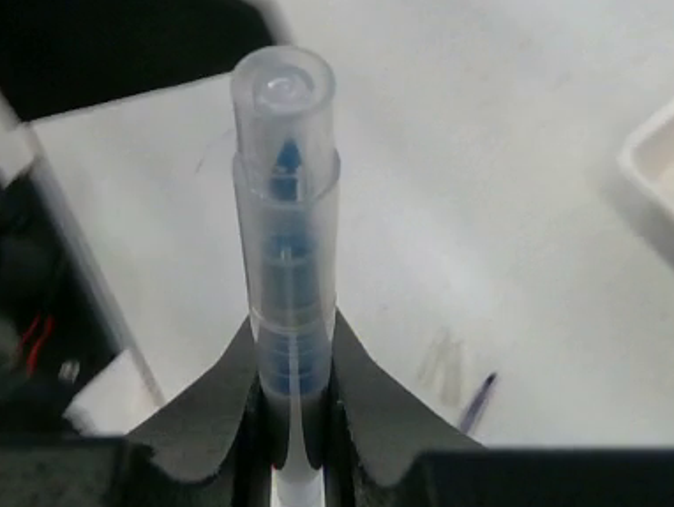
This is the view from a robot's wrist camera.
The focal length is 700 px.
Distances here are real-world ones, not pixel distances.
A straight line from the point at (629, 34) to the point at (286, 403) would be 0.370 meters long.
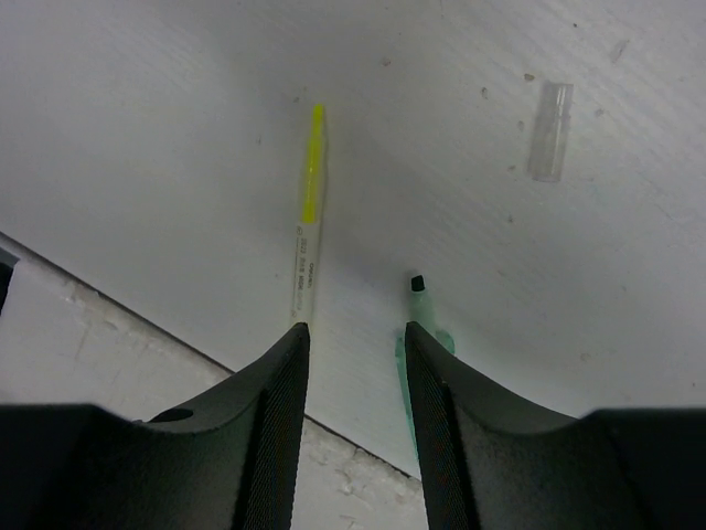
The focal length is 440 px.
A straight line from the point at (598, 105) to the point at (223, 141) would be 0.140 meters long.
